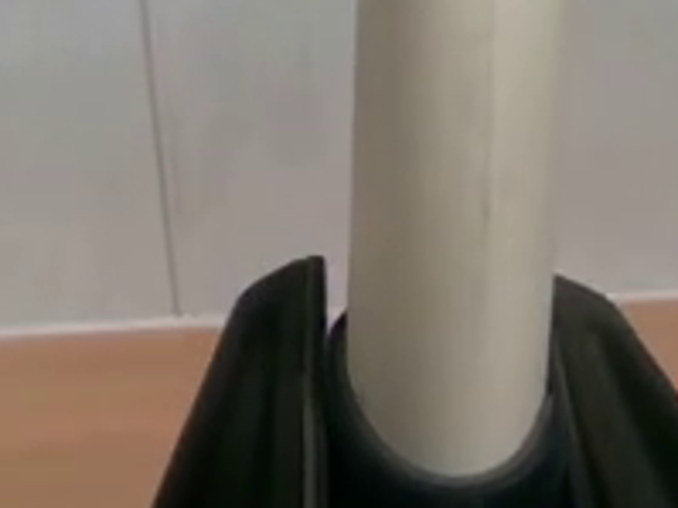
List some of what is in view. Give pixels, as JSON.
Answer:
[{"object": "knife", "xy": [458, 76]}]

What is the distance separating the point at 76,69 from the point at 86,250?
0.370ft

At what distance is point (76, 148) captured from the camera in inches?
24.52

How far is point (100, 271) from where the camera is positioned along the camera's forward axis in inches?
26.18

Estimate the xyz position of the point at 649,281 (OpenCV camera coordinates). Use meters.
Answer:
(0.203, 0.018, 0.712)

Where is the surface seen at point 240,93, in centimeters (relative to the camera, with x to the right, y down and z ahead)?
(-5.2, -8.7, 61.6)

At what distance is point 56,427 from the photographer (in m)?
0.58

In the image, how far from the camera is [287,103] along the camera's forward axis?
0.62m

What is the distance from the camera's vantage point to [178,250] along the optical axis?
2.176ft

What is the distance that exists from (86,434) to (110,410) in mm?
23

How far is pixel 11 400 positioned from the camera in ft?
1.95

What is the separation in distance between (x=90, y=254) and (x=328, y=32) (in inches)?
7.61

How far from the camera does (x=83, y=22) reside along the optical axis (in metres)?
0.59

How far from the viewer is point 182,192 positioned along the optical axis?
643 millimetres
